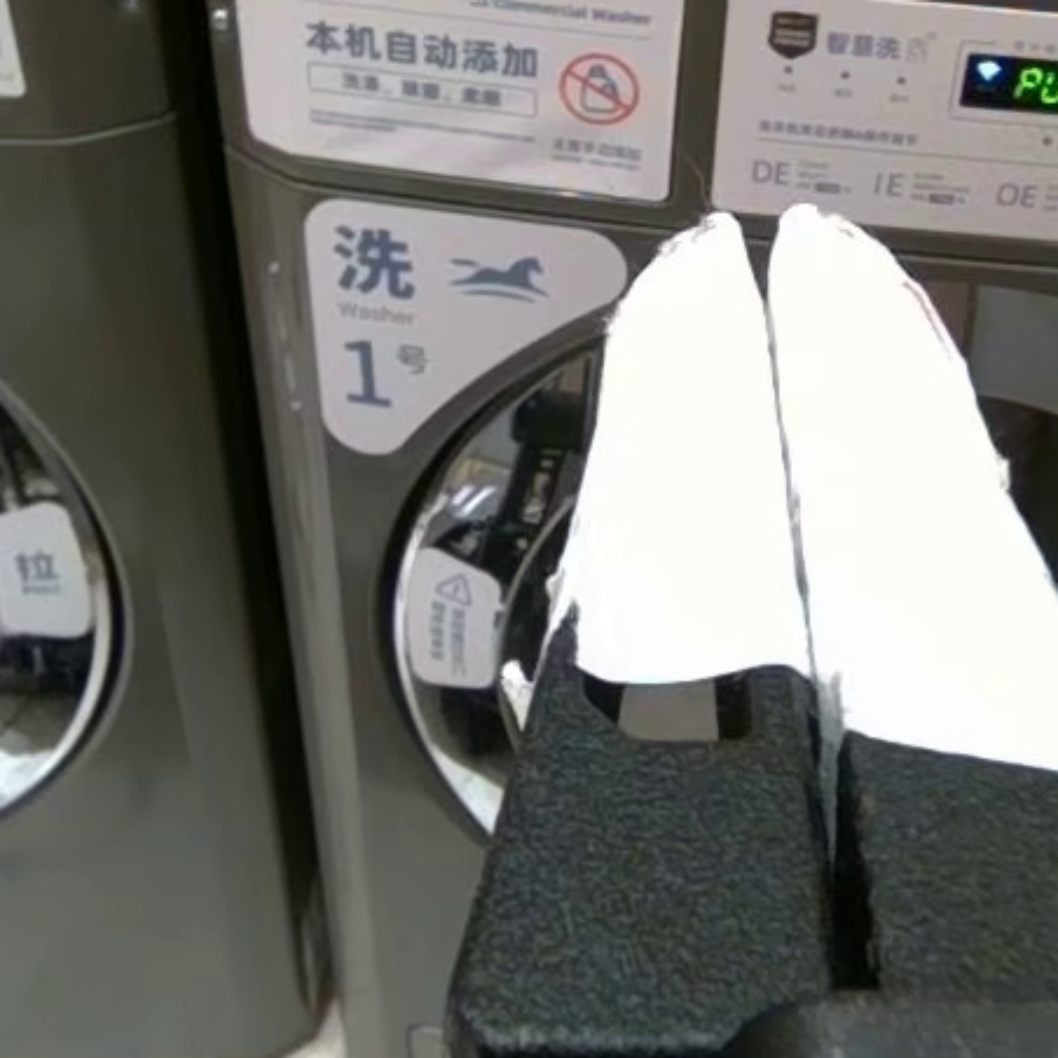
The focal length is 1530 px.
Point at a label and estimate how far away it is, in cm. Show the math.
Position in the image: (457, 66)
Edge pixels: (240, 37), (674, 92)
Size in the image = sqrt((674 - 240)**2 + (92 - 37)**2) = 437 px
True size ~ 18.9 cm
Depth = focal length * true size / size in the image = 1530 * 18.9 / 437 = 66.2 cm
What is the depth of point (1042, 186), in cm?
64.2
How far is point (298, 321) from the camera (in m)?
0.74
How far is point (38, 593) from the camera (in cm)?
88.6
